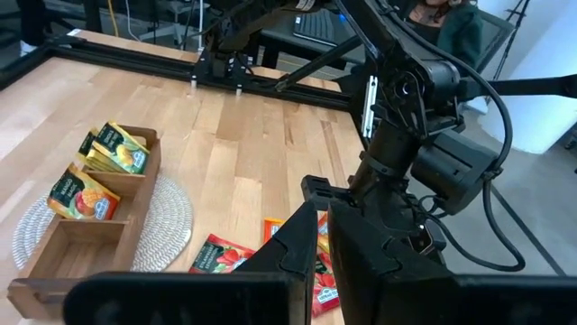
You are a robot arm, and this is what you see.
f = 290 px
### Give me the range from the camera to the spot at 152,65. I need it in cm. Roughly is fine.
Approximately 71 centimetres.

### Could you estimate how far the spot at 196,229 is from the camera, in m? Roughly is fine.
Approximately 0.40 metres.

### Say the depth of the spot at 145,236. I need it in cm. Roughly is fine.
Approximately 37 centimetres.

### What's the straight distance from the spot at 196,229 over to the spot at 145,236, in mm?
Approximately 65 millimetres.

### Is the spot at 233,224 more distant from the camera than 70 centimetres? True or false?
False.

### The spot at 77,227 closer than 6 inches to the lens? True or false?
False.

